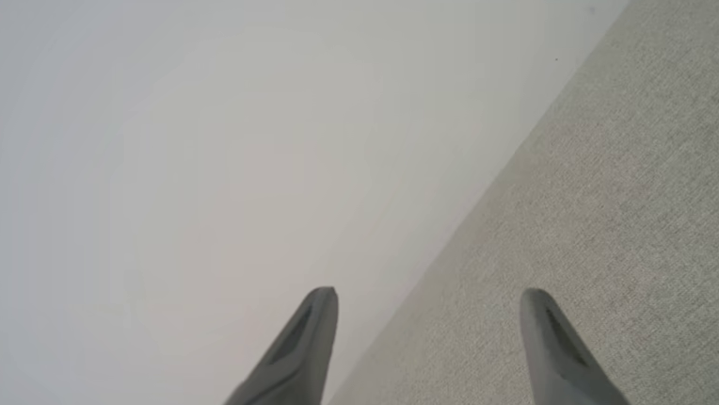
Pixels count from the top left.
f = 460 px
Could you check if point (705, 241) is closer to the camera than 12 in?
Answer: yes
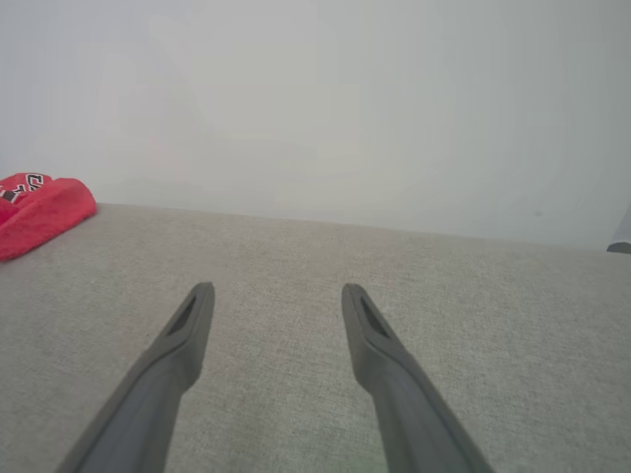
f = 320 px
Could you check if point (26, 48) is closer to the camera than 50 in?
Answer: yes
